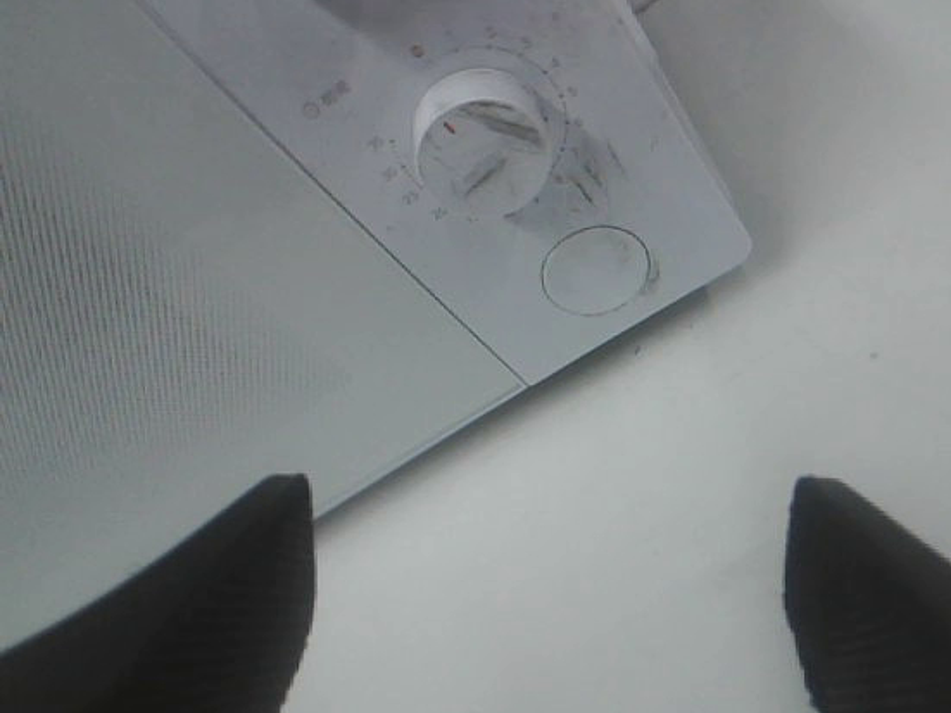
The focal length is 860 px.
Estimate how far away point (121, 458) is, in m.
0.301
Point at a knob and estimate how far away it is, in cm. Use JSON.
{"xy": [485, 154], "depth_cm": 22.7}
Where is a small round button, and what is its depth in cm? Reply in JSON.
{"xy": [596, 268], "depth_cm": 27.8}
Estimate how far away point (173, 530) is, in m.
0.328
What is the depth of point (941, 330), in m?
0.248
